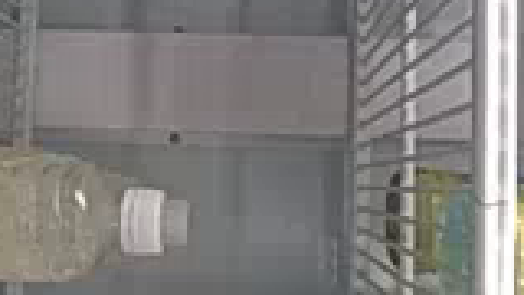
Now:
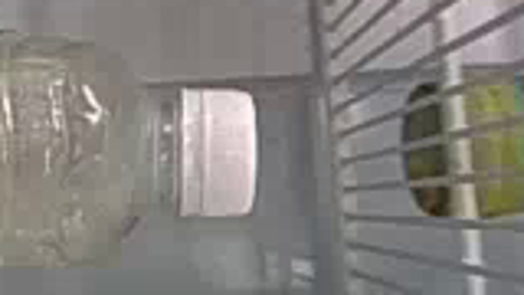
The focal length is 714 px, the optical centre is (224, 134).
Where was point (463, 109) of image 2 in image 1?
[413, 203]
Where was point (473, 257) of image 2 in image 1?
out of view
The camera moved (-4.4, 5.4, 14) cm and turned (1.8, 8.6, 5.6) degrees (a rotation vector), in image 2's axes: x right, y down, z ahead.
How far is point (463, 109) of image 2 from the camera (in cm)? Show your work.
Same point in image 1: (413, 203)
Lens distortion: small
Corrected for the turn = (413, 203) rotated by (-1.8, -8.6, -5.6) degrees = (309, 210)
Parallax in x = 309 - 463 = -154 px
Pixels from centre = 309 - 224 = 85 px
Depth = (focal length * move right - pixels from centre * move ahead) / parallax = (714 * (-4.4) - 85 * 14) / (-154) = (-3141.6 - 1190) / (-154) = -4331.6 / (-154) = 28.1 cm
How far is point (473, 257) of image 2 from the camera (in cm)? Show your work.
Same point in image 1: out of view, so can't triangulate
Estimated depth ~ 27.6 cm
